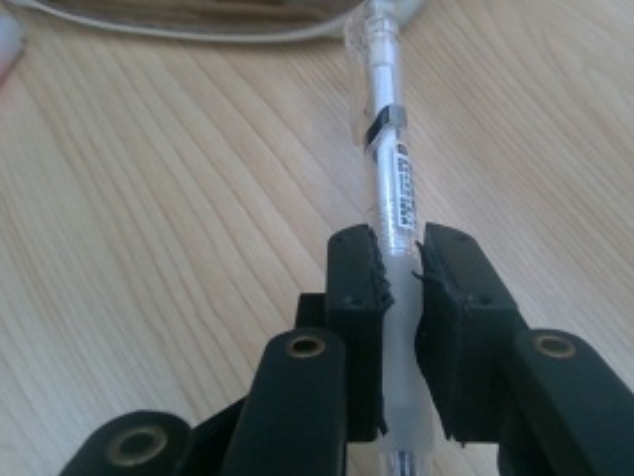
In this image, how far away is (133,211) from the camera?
0.596ft

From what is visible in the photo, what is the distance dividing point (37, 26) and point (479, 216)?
217 millimetres

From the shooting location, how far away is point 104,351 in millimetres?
161

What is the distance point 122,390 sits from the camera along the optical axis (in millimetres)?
154

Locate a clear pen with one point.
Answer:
(387, 159)

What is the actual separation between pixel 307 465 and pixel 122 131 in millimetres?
179

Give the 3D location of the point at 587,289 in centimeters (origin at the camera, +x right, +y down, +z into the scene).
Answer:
(8.0, 1.5, 14.1)

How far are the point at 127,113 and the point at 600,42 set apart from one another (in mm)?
185

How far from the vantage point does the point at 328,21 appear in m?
0.19

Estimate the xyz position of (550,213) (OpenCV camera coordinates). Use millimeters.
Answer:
(75, -8, 153)

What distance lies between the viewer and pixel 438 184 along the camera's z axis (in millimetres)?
165

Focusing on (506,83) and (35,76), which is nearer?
(506,83)

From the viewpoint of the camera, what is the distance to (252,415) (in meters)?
0.06

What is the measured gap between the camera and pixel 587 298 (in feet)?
0.46

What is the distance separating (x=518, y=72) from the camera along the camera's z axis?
18.0 centimetres

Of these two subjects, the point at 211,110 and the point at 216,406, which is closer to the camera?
the point at 216,406

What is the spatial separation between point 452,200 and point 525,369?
10.5 cm

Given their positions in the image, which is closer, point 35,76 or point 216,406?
point 216,406
